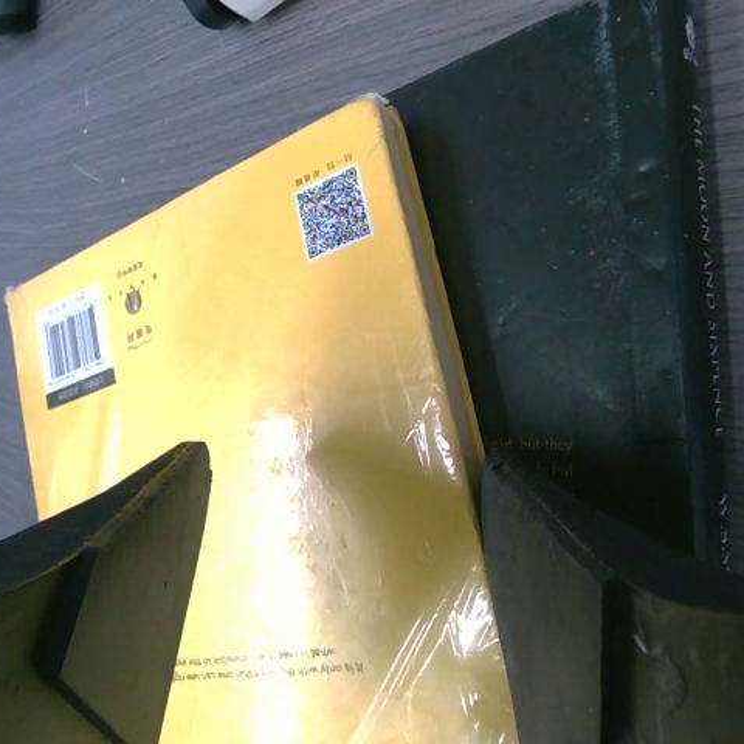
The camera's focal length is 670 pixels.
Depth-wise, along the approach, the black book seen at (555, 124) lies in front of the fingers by two inches.
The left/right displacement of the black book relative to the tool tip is two inches right.
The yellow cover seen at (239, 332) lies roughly two inches from the fingertips.
